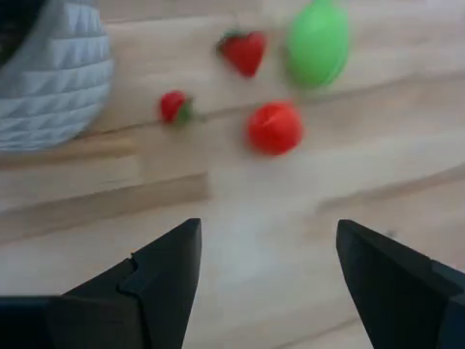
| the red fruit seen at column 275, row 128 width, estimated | 0.045 meters |
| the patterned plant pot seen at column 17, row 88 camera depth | 0.133 meters |
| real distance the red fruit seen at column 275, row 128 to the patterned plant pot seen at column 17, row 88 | 0.160 meters |
